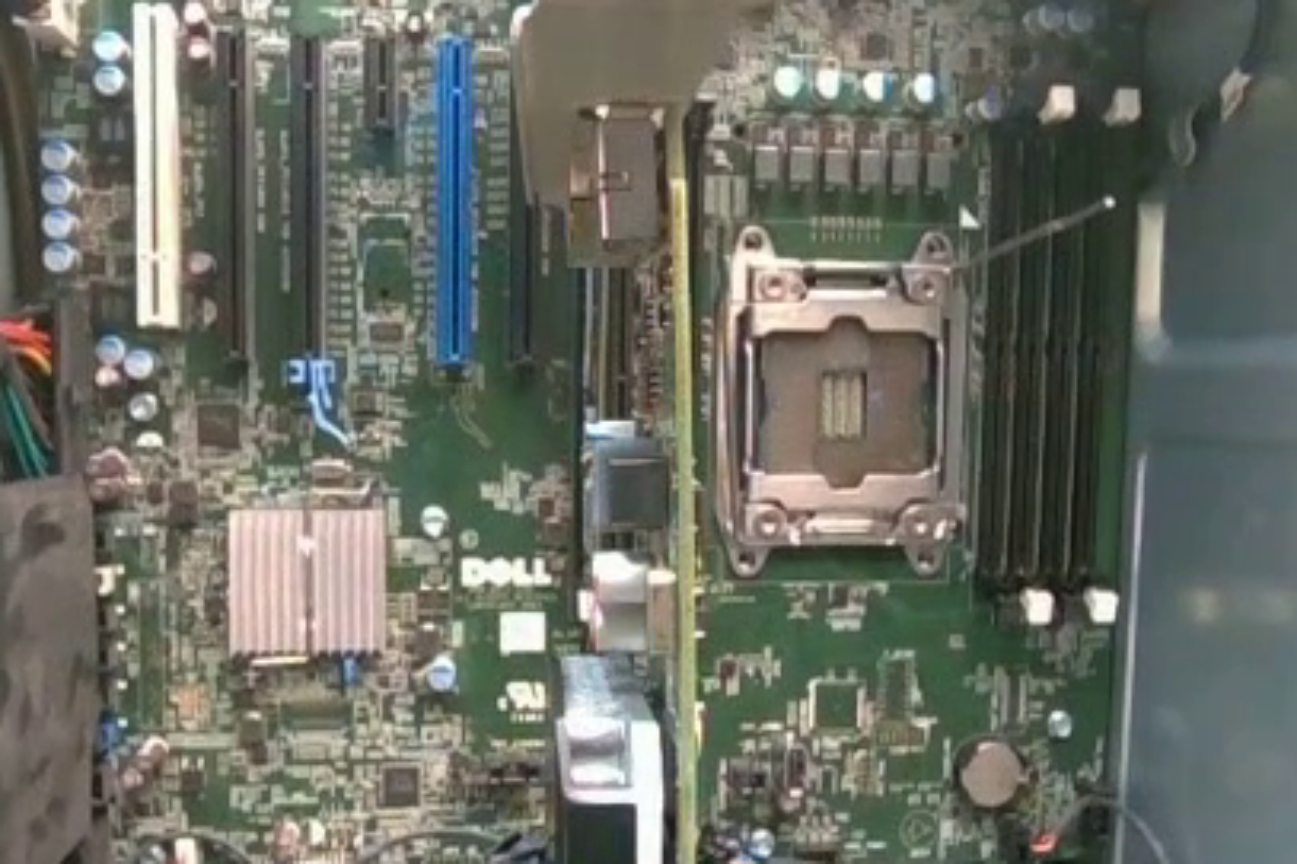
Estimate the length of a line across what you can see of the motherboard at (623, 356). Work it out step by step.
Physical span ~ 30.6 cm
Opposite edges: (86, 364), (1122, 350)
Span in the image = sqrt((1122 - 86)**2 + (364 - 350)**2) = 1036 px
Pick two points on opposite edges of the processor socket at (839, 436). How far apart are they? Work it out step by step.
Physical span ~ 8.5 cm
Opposite edges: (838, 548), (843, 261)
Span in the image = sqrt((843 - 838)**2 + (548 - 261)**2) = 287 px
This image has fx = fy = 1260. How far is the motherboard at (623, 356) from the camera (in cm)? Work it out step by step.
Distance from the camera = focal length * physical span / span in the image = 1260 * 30.6 / 1036 = 37.2 cm
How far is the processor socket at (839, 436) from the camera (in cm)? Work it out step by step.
Distance from the camera = focal length * physical span / span in the image = 1260 * 8.5 / 287 = 37.3 cm
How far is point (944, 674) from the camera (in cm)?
38.8
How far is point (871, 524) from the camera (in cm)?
37.7
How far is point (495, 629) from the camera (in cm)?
37.3
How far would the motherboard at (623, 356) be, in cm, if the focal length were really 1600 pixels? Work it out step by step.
Distance from the camera = focal length * physical span / span in the image = 1600 * 30.6 / 1036 = 47.3 cm
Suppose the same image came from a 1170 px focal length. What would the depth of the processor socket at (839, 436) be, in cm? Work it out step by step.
Distance from the camera = focal length * physical span / span in the image = 1170 * 8.5 / 287 = 34.7 cm
